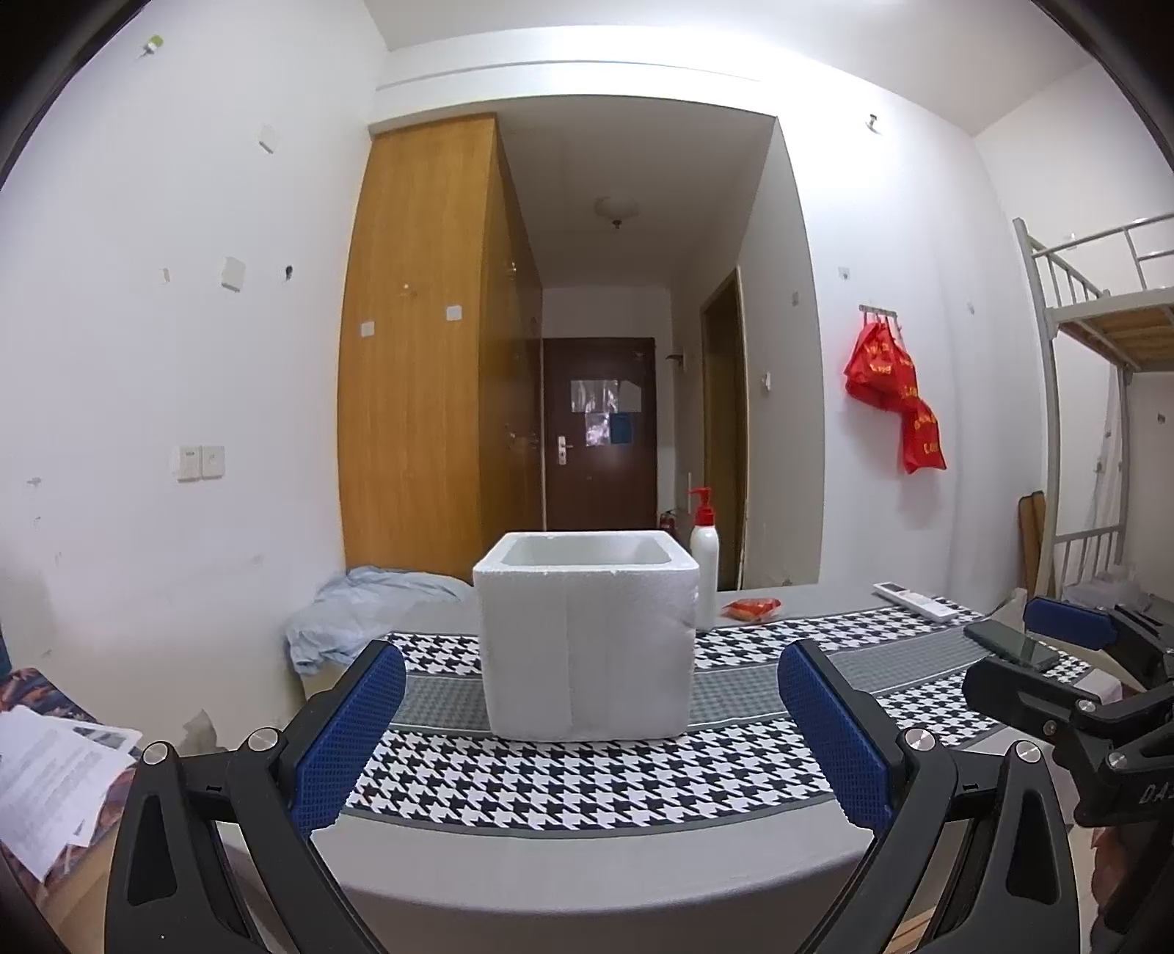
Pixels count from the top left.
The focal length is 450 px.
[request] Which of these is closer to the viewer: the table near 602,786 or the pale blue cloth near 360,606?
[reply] the table
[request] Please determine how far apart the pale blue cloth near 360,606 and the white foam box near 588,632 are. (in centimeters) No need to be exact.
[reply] about 127 centimeters
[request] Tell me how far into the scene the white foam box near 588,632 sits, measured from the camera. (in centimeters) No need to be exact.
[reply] about 35 centimeters
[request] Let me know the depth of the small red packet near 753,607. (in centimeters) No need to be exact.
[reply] about 64 centimeters
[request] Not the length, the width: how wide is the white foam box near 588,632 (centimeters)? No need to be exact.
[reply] about 18 centimeters
